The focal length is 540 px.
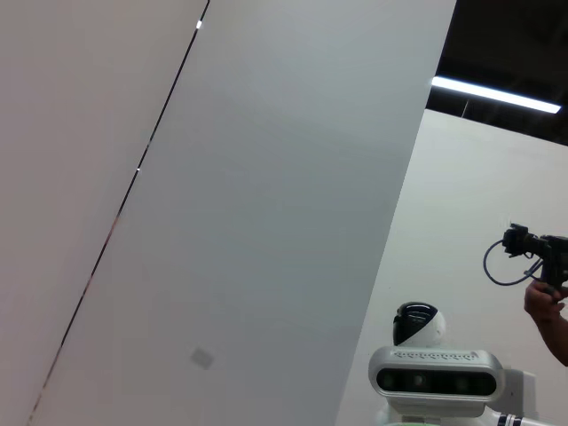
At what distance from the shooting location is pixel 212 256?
78.3 centimetres

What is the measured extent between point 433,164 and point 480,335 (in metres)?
0.966

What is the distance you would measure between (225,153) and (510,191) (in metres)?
2.622

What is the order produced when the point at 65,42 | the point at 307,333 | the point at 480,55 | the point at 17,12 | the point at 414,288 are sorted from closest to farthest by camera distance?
1. the point at 17,12
2. the point at 65,42
3. the point at 307,333
4. the point at 414,288
5. the point at 480,55

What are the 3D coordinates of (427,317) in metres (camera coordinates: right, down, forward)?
(0.571, 0.391, 2.080)

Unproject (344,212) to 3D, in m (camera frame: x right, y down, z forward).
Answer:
(0.098, -0.004, 0.793)

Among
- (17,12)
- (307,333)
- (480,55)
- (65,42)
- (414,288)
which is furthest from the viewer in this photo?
(480,55)

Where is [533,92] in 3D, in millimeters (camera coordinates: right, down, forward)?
(1640, -787, 3503)

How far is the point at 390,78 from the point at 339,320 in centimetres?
38.0

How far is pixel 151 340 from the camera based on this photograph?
75.7cm

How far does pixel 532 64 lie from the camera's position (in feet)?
10.877

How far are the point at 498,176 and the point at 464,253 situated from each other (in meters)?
0.500

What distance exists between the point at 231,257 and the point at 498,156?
8.888 ft

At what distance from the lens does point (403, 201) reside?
119.91 inches

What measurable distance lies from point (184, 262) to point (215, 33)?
1.230 ft

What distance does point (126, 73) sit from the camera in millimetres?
712

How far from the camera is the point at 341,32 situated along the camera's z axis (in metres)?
0.864

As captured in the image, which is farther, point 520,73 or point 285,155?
point 520,73

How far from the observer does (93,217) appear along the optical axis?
0.745 m

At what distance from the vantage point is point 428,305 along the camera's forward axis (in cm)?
209.6

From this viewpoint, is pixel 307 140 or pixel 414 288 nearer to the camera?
pixel 307 140

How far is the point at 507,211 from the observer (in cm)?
301.9

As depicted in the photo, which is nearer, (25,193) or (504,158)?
(25,193)
